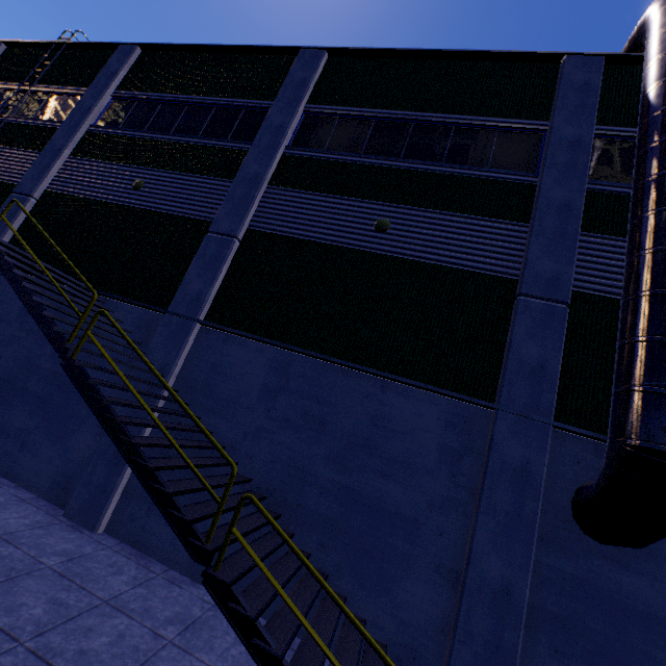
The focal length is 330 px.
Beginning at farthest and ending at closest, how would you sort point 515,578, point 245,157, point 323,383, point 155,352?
point 245,157 → point 155,352 → point 323,383 → point 515,578

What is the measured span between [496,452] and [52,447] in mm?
9981

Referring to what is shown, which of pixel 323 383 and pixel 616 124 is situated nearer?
pixel 323 383

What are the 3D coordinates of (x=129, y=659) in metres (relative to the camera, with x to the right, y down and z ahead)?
(-2.63, 4.22, 4.31)

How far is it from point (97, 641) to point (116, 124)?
1485 centimetres

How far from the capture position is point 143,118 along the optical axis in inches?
473

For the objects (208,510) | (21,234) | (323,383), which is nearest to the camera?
(208,510)

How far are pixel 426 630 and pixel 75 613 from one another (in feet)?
17.8

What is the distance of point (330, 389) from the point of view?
7316mm

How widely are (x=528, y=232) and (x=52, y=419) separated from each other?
40.5 feet

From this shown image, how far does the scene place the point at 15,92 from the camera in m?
13.5

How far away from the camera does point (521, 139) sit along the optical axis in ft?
28.9

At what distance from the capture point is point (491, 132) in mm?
9070

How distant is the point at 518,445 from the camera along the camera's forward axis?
20.1 feet

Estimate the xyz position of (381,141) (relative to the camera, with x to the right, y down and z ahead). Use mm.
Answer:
(1404, -5572, 9664)

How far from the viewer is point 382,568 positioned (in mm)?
6035

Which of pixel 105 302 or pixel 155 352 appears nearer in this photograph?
pixel 155 352

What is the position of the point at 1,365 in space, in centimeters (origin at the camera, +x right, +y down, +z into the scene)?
(-910, 90, 914)

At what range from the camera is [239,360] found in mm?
7941

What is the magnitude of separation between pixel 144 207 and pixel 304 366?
7438 millimetres

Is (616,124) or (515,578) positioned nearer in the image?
(515,578)

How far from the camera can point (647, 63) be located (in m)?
7.46

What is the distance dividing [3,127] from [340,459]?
58.8 feet
